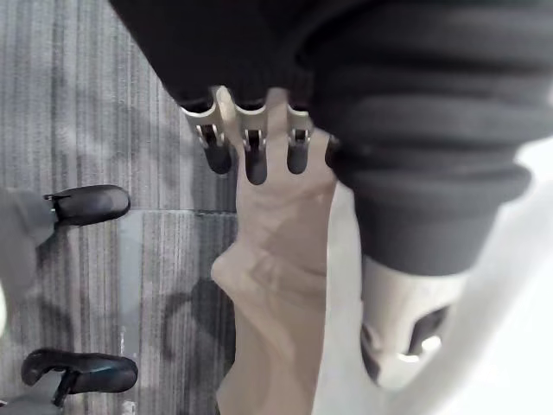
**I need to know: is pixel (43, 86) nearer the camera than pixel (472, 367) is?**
no

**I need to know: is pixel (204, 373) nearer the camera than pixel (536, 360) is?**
no

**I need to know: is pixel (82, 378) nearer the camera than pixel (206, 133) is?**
no

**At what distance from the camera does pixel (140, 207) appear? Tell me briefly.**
Around 54.7 centimeters.

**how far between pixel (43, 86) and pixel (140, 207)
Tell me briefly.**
About 27.2 centimeters, straight-line.

